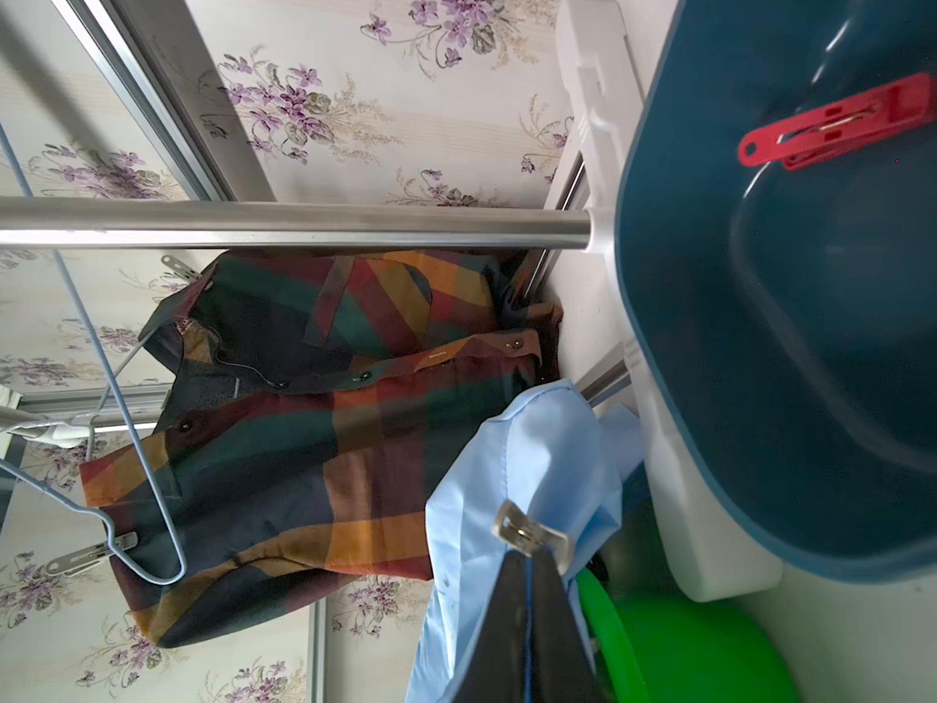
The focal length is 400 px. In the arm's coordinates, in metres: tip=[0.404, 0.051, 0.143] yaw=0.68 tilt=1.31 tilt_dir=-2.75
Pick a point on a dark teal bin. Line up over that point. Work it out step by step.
Dark teal bin: at (860, 310)
Going straight down, the gripper lands at: (796, 517)
Gap right in the picture ≈ -0.030 m (measured in the arm's xy plane; from this camera angle, the point appears right of the landing spot)
Gap up in the picture ≈ 0.050 m
Picture right, in the arm's axes = (cos(yaw), sin(yaw)) = (cos(0.68), sin(0.68)) = (0.778, 0.629)
Picture up, in the arm's axes = (-sin(yaw), cos(yaw)) = (-0.629, 0.778)
Move = gap right × picture right + gap up × picture up = -0.030 × (0.778, 0.629) + 0.050 × (-0.629, 0.778) = (-0.055, 0.020) m
New position = tip + move = (0.404, 0.051) + (-0.055, 0.020) = (0.349, 0.071) m
Length of the move = √((-0.055)² + 0.020²) = 0.059 m
Lined up before moving (within 0.02 m)? 0.059 ≥ 0.02, so no
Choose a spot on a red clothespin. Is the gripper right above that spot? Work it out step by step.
Red clothespin: at (808, 138)
Going straight down, the gripper lands at: (796, 517)
Gap right in the picture ≈ -0.043 m (measured in the arm's xy plane; from this camera angle, the point appears right of the landing spot)
Gap up in the picture ≈ 0.108 m
Picture right, in the arm's axes = (cos(yaw), sin(yaw)) = (cos(0.68), sin(0.68)) = (0.778, 0.629)
Picture up, in the arm's axes = (-sin(yaw), cos(yaw)) = (-0.629, 0.778)
Move = gap right × picture right + gap up × picture up = -0.043 × (0.778, 0.629) + 0.108 × (-0.629, 0.778) = (-0.101, 0.057) m
New position = tip + move = (0.404, 0.051) + (-0.101, 0.057) = (0.303, 0.108) m
Length of the move = √((-0.101)² + 0.057²) = 0.116 m
Lined up (within 0.02 m)? 0.116 ≥ 0.02, so no
